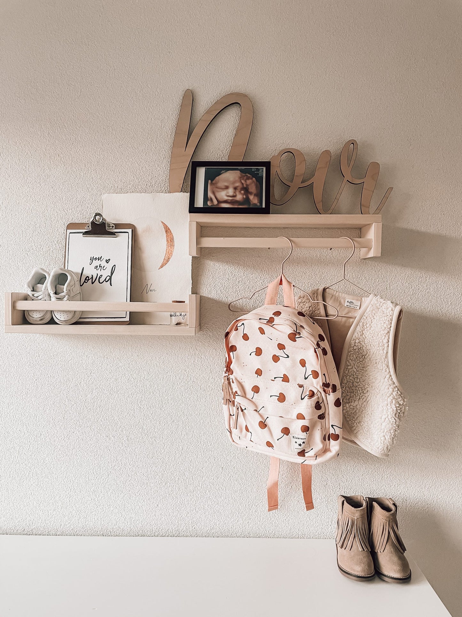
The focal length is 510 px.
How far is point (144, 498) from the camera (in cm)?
113.3
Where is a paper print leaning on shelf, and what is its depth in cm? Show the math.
Location: (156, 247)
Endpoints: (147, 194), (168, 323)
Size in pixels = √((168 − 147)² + (323 − 194)²) = 131 px
Real size ≈ 27.9 cm
Distance from the camera = focal length × real size / size in pixels = 510 × 27.9 / 131 = 108.6 cm
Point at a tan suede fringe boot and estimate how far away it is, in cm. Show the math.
Location: (353, 539)
Endpoints: (350, 496), (357, 580)
Size in pixels = √((357 − 350)² + (580 − 496)²) = 84 px
Real size ≈ 16.5 cm
Distance from the camera = focal length × real size / size in pixels = 510 × 16.5 / 84 = 100.2 cm
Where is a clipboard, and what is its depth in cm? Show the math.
Location: (101, 264)
Endpoints: (95, 213), (109, 322)
Size in pixels = √((109 − 95)² + (322 − 213)²) = 110 px
Real size ≈ 23.1 cm
Distance from the camera = focal length × real size / size in pixels = 510 × 23.1 / 110 = 107.1 cm
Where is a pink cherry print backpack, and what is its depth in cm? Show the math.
Location: (282, 389)
Endpoints: (269, 286), (306, 507)
Size in pixels = √((306 − 269)² + (507 − 286)²) = 224 px
Real size ≈ 43.2 cm
Distance from the camera = focal length × real size / size in pixels = 510 × 43.2 / 224 = 98.4 cm
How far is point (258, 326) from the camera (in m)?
0.99
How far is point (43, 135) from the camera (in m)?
1.11
